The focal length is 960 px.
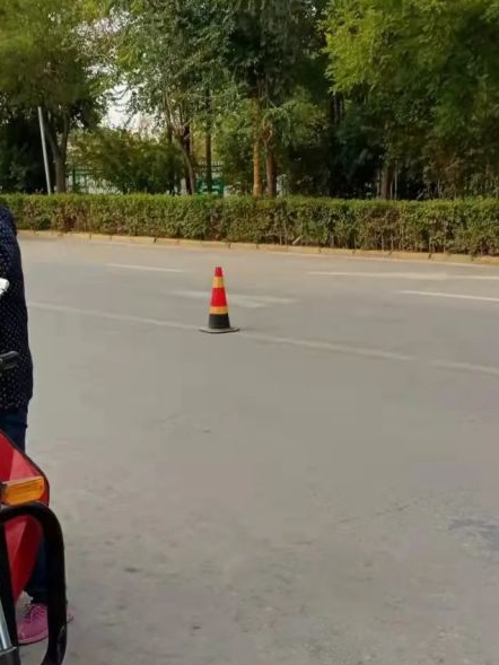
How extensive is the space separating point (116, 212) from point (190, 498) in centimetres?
1824

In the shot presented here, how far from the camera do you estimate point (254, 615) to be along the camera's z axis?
3.54 metres

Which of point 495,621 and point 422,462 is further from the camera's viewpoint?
point 422,462

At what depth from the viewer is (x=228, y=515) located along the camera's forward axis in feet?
14.8

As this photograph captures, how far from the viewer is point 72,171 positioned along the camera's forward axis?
31.0 metres

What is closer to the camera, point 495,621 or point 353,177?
point 495,621

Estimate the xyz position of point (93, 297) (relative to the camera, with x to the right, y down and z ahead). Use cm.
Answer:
(-192, -43, 1169)

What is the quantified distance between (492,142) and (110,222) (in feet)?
30.1

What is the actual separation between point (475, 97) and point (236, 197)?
5362 millimetres

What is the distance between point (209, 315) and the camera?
930 centimetres

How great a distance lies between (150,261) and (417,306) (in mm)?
7186

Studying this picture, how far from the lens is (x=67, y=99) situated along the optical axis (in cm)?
2641

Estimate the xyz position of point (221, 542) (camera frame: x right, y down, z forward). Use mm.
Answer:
(-123, 929, 4209)

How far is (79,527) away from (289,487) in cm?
110

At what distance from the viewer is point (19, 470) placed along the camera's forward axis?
2.56 meters

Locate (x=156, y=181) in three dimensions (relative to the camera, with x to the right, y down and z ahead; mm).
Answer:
(-2846, -4613, 29183)

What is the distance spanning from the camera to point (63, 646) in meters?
2.54

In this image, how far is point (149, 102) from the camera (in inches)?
825

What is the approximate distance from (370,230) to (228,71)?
461 centimetres

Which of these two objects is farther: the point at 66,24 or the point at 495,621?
the point at 66,24

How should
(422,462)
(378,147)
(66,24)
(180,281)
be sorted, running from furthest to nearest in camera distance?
(66,24) → (378,147) → (180,281) → (422,462)

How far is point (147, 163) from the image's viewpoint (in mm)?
29234

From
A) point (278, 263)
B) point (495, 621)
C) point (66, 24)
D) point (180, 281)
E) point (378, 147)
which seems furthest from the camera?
point (66, 24)
